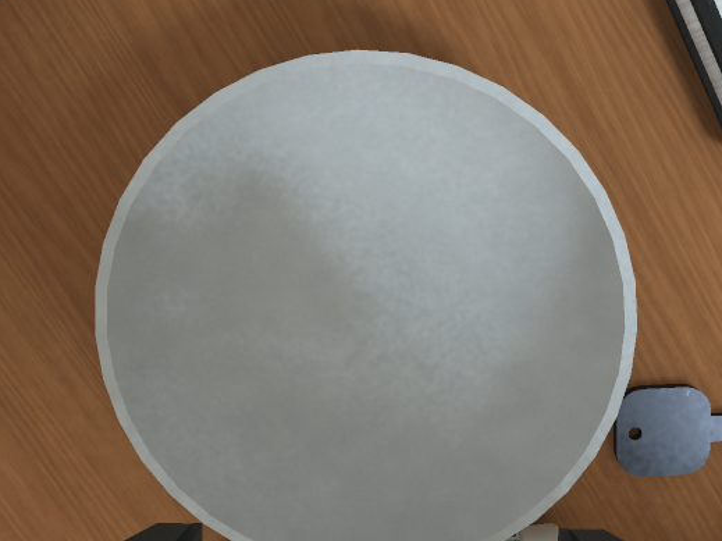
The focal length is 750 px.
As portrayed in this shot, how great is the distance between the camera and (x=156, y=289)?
202 mm

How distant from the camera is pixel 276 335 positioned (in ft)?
0.716

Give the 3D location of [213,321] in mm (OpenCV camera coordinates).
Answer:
(-42, 15, 214)

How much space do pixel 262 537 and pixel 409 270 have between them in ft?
0.270

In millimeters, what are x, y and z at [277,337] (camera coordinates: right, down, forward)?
(-24, 19, 218)

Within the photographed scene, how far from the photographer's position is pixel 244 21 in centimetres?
20.7

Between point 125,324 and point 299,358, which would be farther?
point 299,358

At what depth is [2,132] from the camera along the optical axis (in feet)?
0.705

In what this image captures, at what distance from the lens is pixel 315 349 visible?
219 millimetres

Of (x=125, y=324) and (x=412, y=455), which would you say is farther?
(x=412, y=455)

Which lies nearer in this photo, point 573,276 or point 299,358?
point 573,276

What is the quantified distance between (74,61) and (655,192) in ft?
0.546

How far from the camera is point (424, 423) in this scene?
220 millimetres

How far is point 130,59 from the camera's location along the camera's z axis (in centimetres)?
21.0

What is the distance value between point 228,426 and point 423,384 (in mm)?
57

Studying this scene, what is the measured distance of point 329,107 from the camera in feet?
0.632

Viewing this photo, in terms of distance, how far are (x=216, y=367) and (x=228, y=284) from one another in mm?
24
